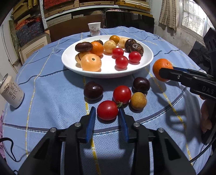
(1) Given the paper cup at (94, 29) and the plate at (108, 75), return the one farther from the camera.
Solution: the paper cup
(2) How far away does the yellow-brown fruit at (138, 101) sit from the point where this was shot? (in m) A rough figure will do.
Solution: ~0.12 meters
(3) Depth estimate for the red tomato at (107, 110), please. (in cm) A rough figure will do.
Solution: ~11 centimeters
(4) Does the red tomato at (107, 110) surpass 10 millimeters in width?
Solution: yes
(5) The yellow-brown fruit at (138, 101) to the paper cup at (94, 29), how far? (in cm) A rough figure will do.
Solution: ~43 centimeters
